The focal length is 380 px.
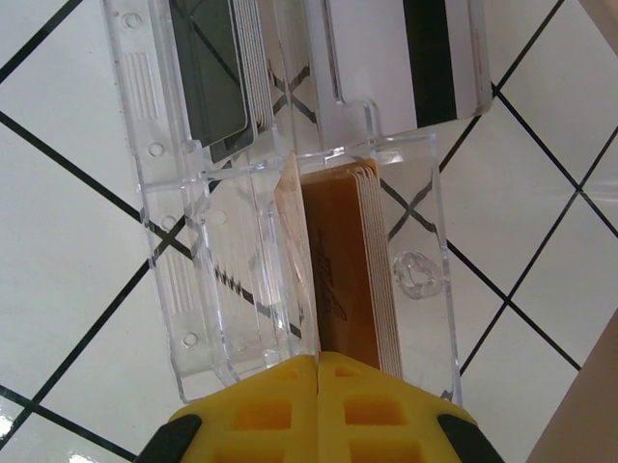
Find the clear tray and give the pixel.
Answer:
(183,289)

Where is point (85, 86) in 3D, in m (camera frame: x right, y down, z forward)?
(-0.105, -0.070, 0.177)

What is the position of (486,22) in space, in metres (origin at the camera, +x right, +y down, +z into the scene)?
(0.114, -0.137, 0.242)

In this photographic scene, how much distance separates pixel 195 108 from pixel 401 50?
0.269 feet

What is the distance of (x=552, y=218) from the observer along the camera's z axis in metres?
0.269

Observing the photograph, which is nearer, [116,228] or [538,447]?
[116,228]

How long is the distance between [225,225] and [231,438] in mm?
149

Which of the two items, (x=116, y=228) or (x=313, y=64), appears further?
(x=116, y=228)

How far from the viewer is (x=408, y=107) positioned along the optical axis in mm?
115

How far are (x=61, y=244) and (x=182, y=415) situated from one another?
15.1cm

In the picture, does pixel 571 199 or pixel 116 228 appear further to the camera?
pixel 571 199

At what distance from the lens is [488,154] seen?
0.249 m

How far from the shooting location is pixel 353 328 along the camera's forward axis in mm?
128

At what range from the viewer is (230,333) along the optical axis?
0.204 metres

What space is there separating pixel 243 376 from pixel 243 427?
0.146 meters

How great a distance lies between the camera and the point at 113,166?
18.3 cm

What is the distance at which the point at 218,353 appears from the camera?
0.203 m

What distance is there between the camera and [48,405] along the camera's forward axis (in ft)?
0.594
